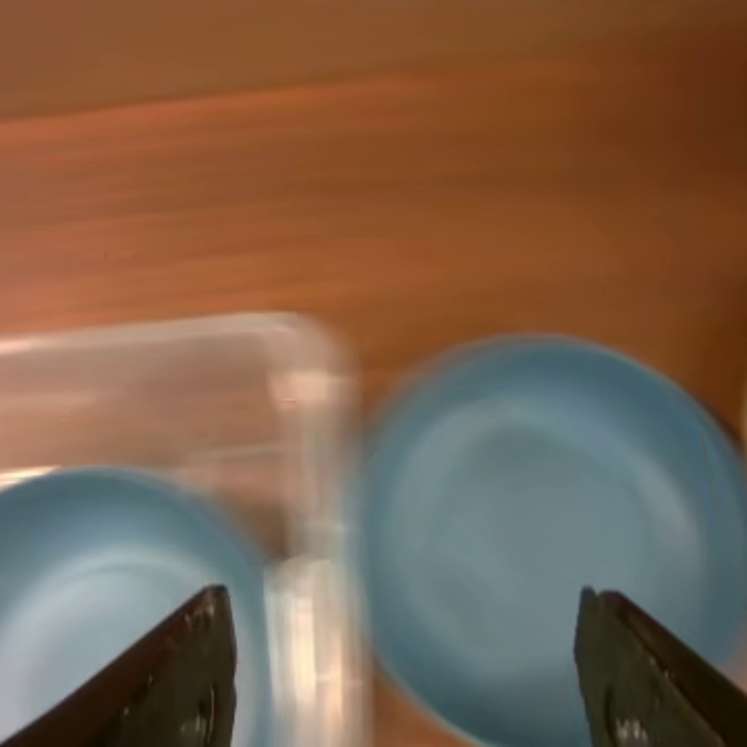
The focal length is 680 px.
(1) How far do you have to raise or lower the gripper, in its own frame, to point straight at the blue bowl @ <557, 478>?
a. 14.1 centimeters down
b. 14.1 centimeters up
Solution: a.
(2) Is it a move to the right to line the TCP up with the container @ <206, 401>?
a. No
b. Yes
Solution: a.
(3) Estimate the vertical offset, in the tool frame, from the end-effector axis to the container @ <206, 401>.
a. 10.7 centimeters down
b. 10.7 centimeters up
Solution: a.
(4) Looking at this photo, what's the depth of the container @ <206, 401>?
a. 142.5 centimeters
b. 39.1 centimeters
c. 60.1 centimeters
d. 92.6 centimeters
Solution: b.
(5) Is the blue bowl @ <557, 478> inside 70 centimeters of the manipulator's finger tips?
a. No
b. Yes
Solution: b.
